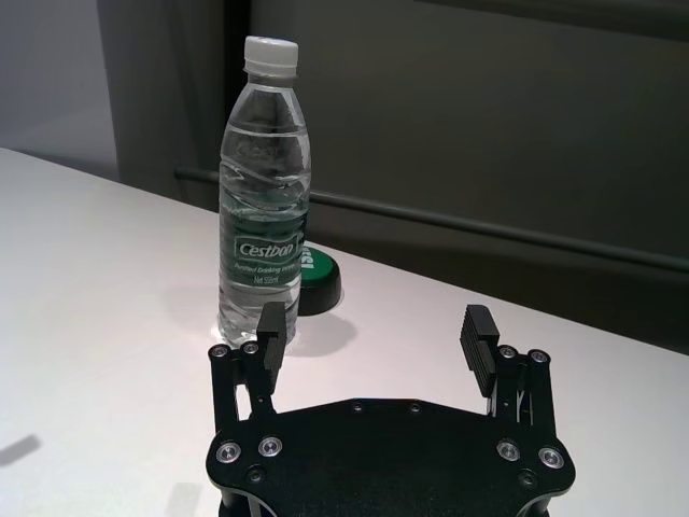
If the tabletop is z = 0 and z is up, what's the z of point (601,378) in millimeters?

roughly 0 millimetres

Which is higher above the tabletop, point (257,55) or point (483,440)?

point (257,55)

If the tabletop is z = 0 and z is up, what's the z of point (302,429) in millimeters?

roughly 137 millimetres

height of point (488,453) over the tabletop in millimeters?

roughly 139 millimetres

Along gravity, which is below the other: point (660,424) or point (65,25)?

point (660,424)

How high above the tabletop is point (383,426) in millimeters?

roughly 138 millimetres

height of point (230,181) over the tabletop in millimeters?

roughly 133 millimetres

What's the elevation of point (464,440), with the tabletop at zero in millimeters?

roughly 139 millimetres

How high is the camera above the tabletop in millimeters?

roughly 226 millimetres

